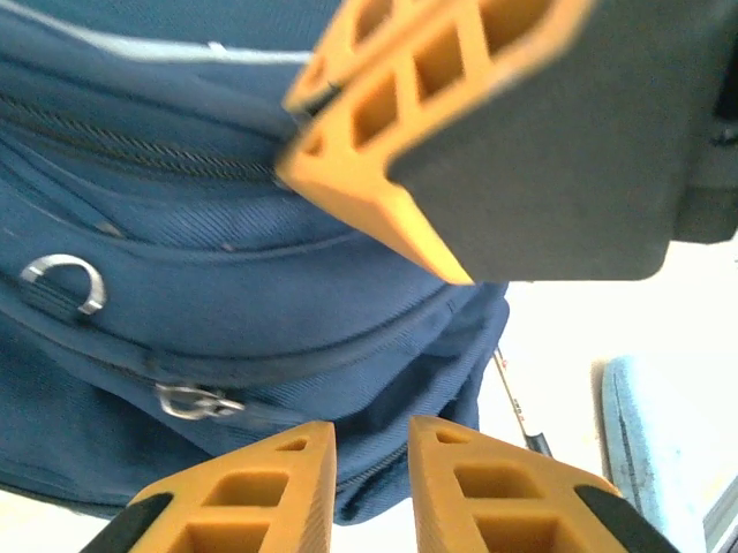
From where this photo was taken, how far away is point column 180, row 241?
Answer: About 86 mm.
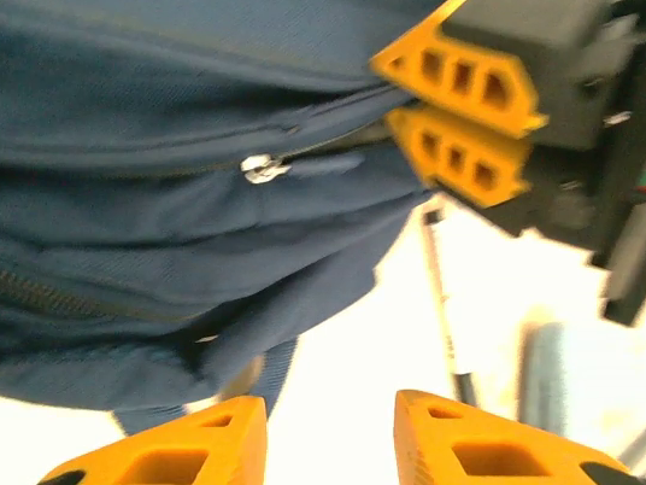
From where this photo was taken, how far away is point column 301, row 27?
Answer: About 144 mm.
